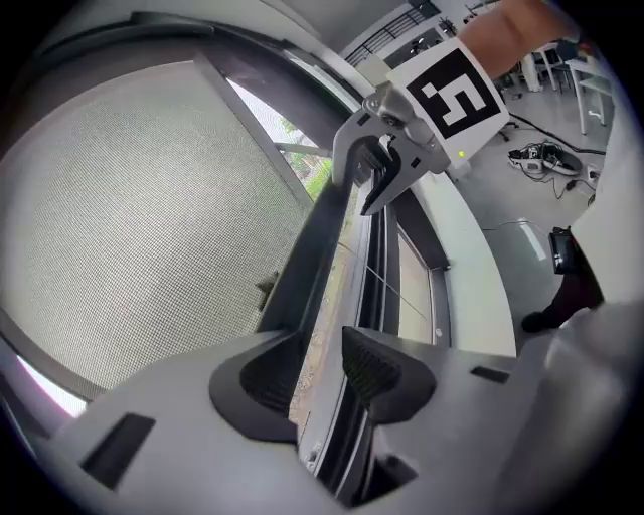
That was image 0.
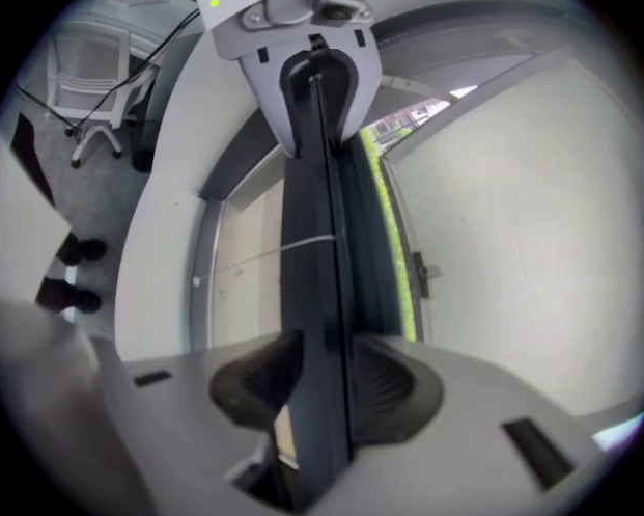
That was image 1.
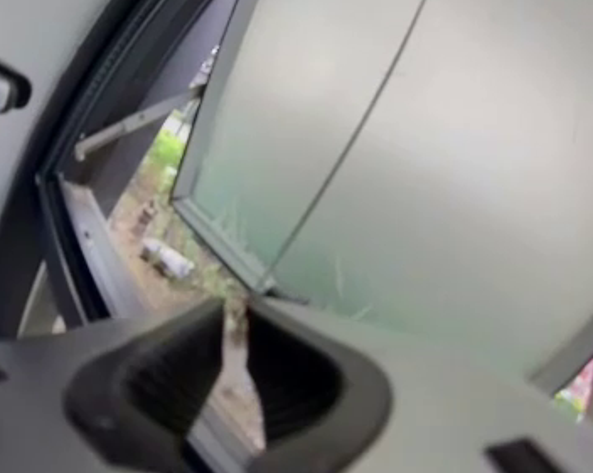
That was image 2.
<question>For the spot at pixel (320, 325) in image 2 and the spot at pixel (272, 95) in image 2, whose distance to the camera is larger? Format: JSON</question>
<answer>{"result": "spot at pixel (272, 95) in image 2"}</answer>
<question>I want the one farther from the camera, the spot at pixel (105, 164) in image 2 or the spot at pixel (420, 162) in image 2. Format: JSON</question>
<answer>{"result": "spot at pixel (105, 164) in image 2"}</answer>
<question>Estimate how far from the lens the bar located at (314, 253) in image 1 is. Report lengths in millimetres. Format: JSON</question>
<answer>{"result_mm": 141}</answer>
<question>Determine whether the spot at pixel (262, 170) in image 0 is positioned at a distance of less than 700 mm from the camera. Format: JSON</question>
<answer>{"result": true}</answer>
